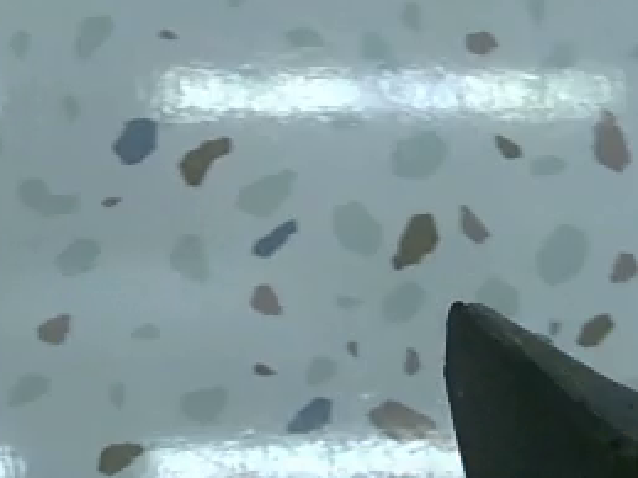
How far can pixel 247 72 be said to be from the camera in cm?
30.4

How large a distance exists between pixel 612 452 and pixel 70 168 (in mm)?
230

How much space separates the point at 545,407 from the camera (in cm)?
10.9

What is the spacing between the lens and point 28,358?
29.4 centimetres

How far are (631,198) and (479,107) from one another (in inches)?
2.39

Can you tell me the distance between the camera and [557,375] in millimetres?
113

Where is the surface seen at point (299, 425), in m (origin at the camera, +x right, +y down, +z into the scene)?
(-0.007, 0.059, 0.313)

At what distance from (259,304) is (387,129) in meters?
0.070

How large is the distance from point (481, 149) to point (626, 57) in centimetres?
6.0

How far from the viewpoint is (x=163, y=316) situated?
0.302m

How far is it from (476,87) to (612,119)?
0.048 metres

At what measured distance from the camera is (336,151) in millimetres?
311

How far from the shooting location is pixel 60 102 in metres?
0.292

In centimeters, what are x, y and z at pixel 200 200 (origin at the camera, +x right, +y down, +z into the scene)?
(-3.8, -1.2, 30.2)

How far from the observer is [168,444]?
30.4 cm

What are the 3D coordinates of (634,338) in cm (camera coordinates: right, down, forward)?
(10.4, 3.2, 33.5)

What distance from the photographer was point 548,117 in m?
0.325
